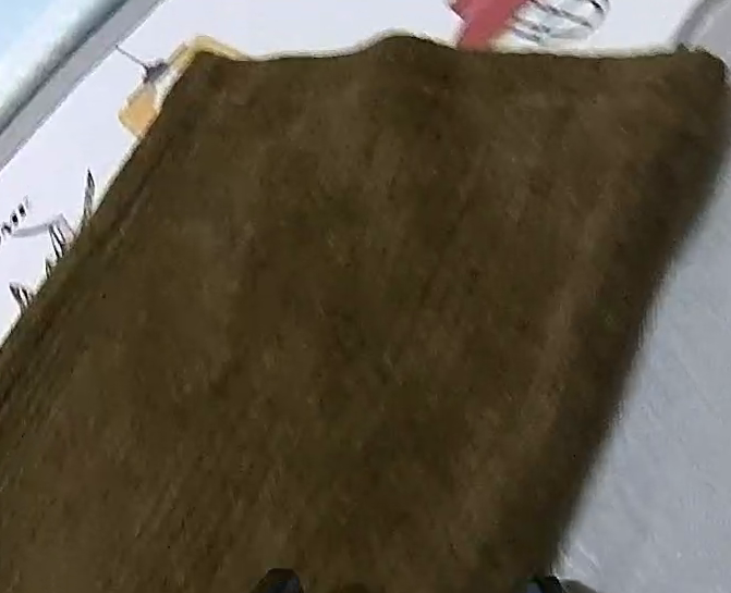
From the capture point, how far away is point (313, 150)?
23.3 cm

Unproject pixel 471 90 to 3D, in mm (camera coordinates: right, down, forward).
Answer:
(29, -59, 229)

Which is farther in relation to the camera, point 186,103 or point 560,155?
point 186,103

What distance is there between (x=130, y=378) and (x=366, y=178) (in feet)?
0.28

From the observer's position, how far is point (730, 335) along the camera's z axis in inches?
6.85

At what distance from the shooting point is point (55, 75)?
0.45 metres

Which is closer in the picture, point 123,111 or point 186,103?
point 186,103

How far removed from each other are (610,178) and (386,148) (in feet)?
0.20

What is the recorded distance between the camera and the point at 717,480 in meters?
0.16

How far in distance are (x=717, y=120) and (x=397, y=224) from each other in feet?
0.30

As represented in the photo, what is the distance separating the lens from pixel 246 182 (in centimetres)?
23.9

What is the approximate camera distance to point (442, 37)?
11.30 inches

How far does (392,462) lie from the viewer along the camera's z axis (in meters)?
0.18

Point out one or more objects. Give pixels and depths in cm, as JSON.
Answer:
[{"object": "trouser leg", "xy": [357, 323], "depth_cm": 20.1}]

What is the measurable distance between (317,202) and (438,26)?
4.34 inches

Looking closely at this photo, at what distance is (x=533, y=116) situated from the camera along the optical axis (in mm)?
218

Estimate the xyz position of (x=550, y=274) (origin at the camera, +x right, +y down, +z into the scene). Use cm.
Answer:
(4.3, -0.6, 19.0)

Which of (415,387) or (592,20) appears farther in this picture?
(592,20)
